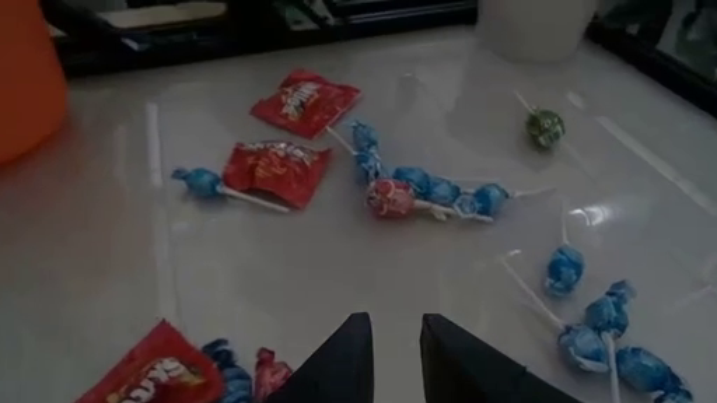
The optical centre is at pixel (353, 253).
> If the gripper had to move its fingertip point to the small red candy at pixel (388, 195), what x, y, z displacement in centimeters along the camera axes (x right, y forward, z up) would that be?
(1.1, 19.4, 5.8)
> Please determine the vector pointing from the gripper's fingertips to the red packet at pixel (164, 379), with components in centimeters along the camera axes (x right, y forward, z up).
(-9.9, 9.9, -3.9)
